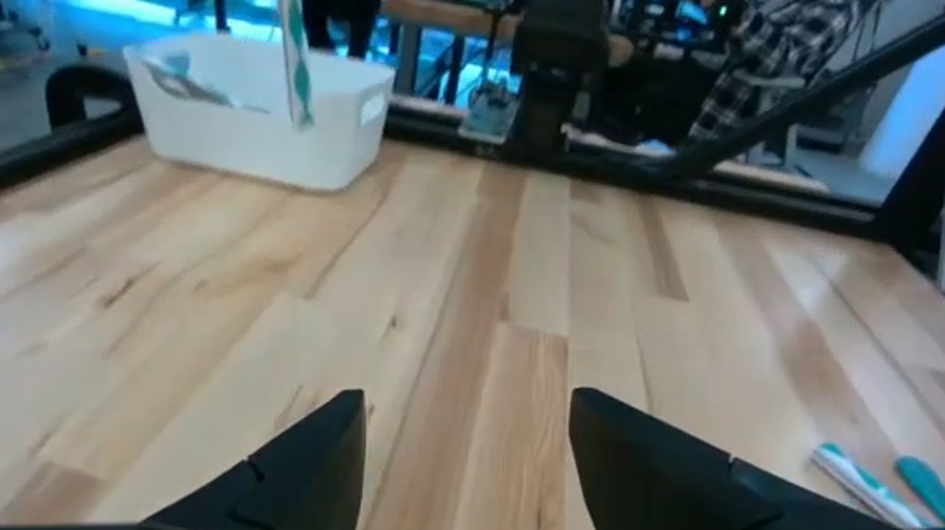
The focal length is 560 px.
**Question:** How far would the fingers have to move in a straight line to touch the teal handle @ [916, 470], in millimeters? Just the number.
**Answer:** 303

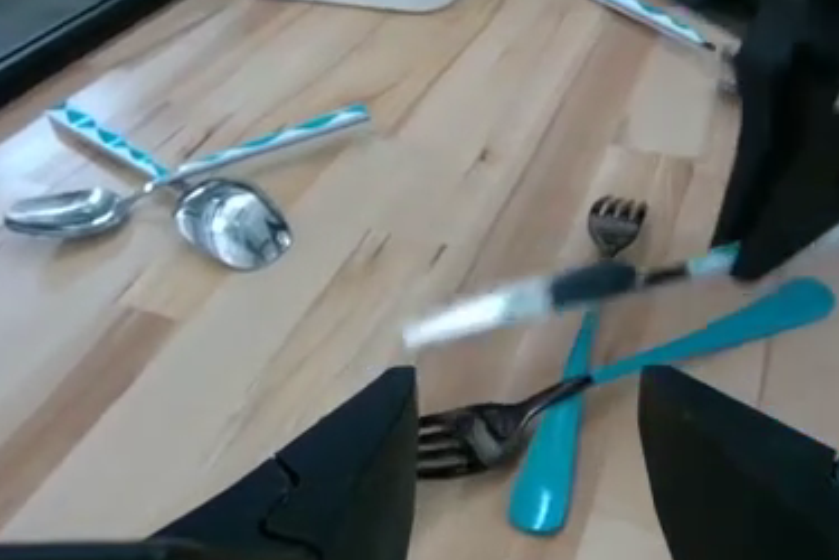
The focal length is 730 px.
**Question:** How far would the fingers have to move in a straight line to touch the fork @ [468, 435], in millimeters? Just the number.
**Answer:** 135

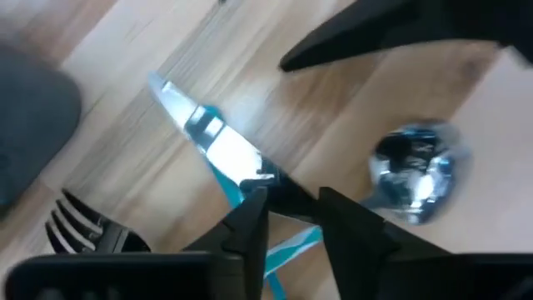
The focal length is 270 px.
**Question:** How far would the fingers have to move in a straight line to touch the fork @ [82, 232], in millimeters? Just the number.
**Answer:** 98

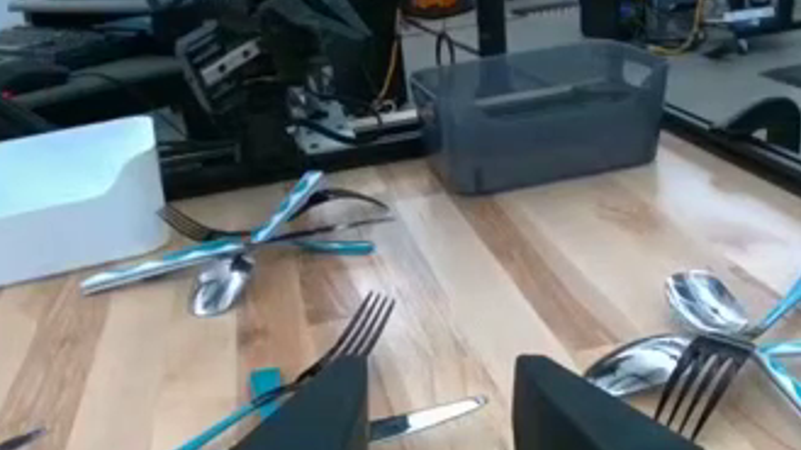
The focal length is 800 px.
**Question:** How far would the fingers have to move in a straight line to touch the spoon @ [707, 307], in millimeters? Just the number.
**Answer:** 344

